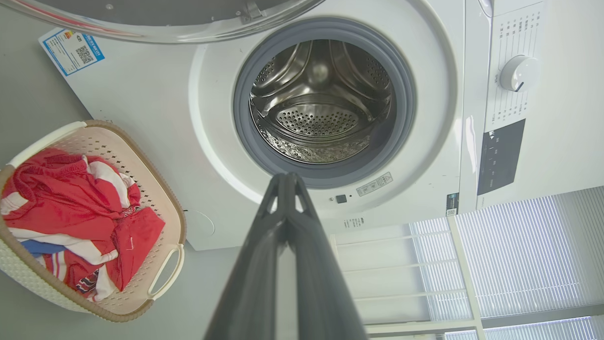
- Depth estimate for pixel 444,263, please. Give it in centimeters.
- That's 172.0 centimeters.
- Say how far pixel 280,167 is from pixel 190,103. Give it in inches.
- 8.7 inches
